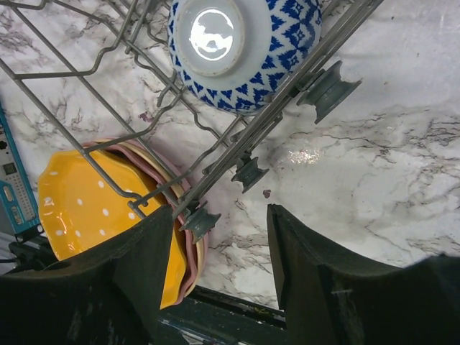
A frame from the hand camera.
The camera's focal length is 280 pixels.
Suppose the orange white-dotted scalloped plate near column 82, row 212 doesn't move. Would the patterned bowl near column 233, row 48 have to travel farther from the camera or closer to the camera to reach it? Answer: farther
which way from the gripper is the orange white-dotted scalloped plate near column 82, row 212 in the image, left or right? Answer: left
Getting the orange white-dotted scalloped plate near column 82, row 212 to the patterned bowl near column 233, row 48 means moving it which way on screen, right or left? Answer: right
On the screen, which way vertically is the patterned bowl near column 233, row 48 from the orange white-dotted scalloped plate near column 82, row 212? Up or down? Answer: up
